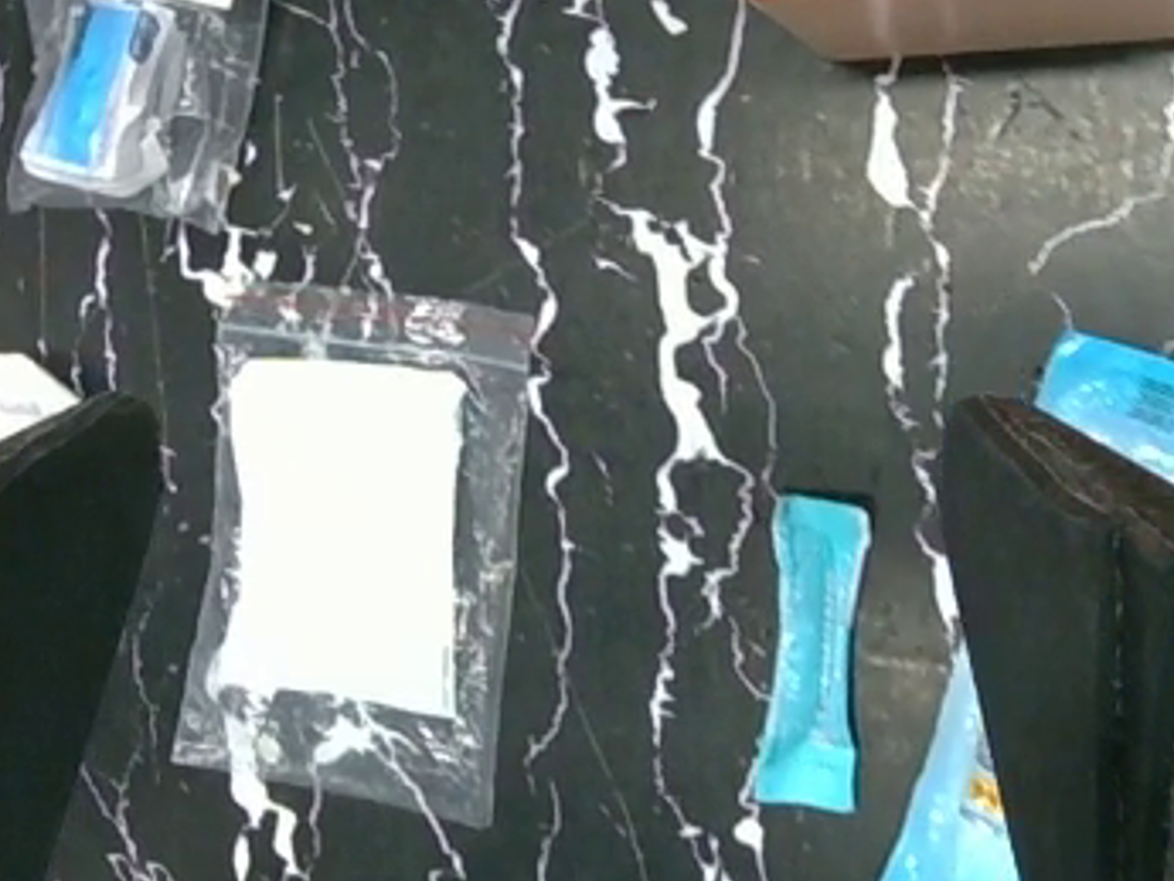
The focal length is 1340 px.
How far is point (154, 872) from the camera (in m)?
0.379
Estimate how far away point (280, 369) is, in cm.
35.7
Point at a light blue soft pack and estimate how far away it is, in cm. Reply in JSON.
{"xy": [808, 750], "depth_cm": 31.7}
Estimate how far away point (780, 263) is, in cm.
32.1
